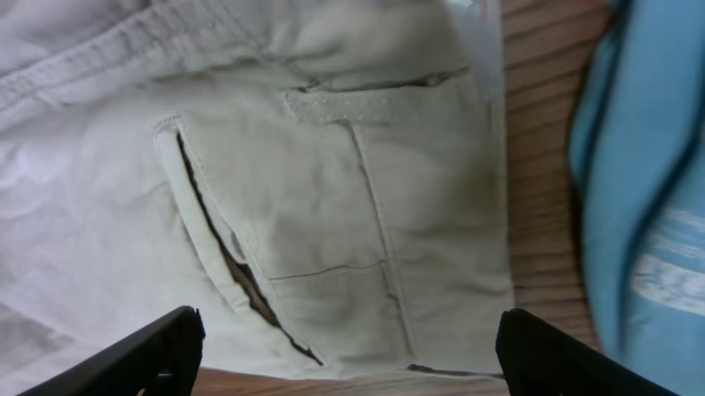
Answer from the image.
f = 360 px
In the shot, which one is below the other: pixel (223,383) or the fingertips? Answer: pixel (223,383)
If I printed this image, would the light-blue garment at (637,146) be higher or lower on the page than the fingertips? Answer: higher
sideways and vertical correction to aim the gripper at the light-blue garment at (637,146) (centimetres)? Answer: 10.7 cm to the right / 3.3 cm up
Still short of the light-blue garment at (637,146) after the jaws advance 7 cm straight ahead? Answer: no
